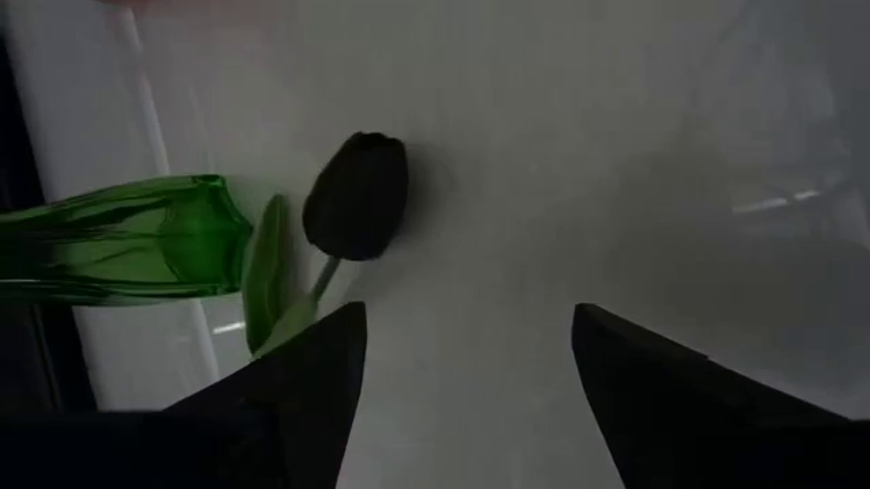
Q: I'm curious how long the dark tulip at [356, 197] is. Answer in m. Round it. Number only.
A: 0.05
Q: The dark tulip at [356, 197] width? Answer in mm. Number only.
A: 32
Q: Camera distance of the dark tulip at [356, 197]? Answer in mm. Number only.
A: 148
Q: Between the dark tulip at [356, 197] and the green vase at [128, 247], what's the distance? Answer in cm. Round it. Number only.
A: 10
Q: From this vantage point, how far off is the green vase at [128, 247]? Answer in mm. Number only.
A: 176
